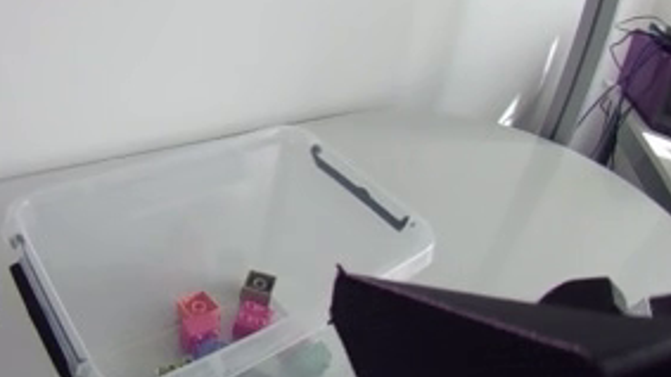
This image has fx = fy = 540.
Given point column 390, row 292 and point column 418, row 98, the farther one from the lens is point column 418, row 98.
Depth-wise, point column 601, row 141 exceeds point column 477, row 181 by 61.1 cm.
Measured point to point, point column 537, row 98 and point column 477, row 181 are 78.0 cm apart.
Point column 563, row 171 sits 96.8 cm from the camera.
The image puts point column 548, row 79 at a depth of 149.1 cm.
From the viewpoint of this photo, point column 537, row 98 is 150.3 cm away.
